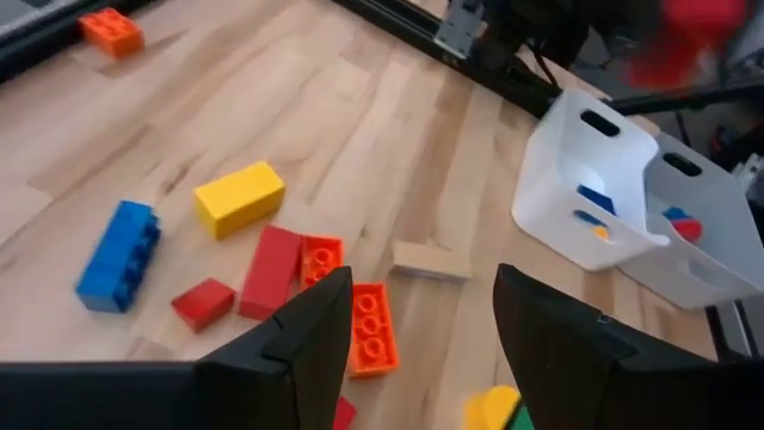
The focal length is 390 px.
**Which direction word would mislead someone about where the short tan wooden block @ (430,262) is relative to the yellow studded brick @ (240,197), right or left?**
Left.

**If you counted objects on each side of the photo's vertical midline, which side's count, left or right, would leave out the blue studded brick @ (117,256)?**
Right.

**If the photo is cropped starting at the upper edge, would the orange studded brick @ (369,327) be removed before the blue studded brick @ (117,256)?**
No.

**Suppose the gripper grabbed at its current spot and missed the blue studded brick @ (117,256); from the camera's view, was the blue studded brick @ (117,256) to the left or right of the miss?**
Left.

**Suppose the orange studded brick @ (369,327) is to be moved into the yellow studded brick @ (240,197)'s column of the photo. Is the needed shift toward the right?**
No.

